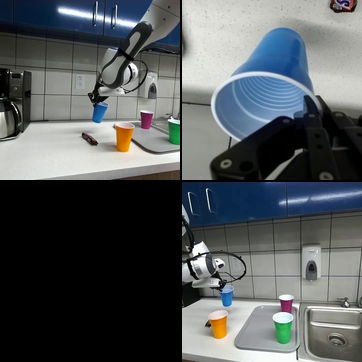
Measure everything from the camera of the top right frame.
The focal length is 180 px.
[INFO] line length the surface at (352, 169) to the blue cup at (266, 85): 0.160 metres
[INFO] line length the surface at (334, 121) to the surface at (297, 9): 0.213 metres
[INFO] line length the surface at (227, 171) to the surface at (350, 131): 0.065 metres
